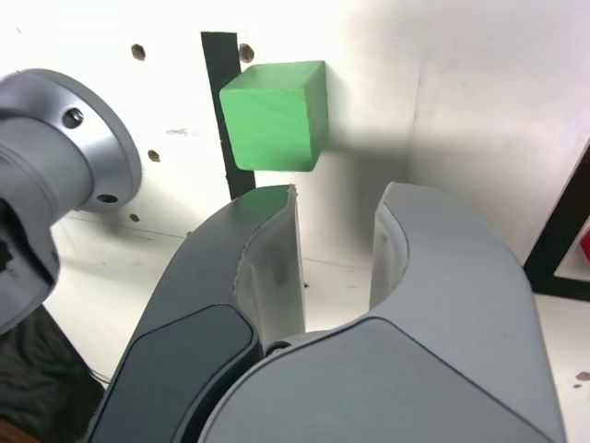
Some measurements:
**Measure the straight-line distance from the green cube at [275, 115] to the spot at [539, 16].**
11.4 centimetres

**From this vantage point, how far off is the spot at [63, 259]?**
36.1 centimetres

**What is the direct line distance between the spot at [320, 175] and the spot at [40, 97]?**
17.6 centimetres

**distance camera the spot at [540, 244]**
20.6 centimetres

**Estimate depth: the green cube at [275, 115].**
15.7 centimetres

**At what distance from the camera does the spot at [40, 97] appear?**
21.5 centimetres

